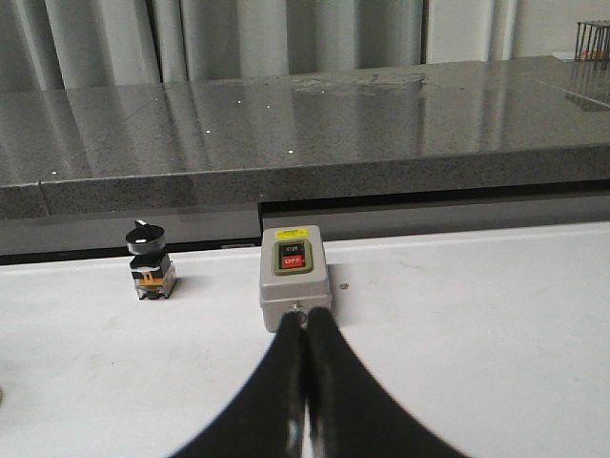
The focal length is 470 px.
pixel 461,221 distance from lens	540 mm
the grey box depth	387 mm
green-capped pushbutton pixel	not visible
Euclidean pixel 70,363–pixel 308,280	205 mm
